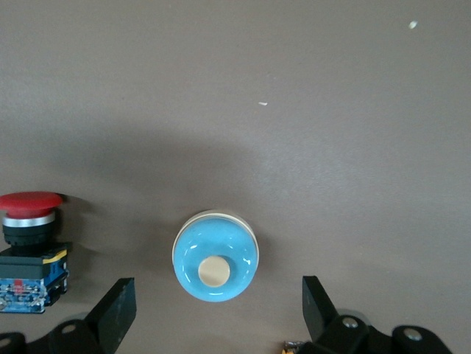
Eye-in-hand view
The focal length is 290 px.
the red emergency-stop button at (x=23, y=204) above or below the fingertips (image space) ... above
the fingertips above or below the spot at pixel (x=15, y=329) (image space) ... above
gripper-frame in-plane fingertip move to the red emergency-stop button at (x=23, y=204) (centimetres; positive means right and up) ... -12.8, 4.0
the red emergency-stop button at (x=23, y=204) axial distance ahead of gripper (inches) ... 1.0
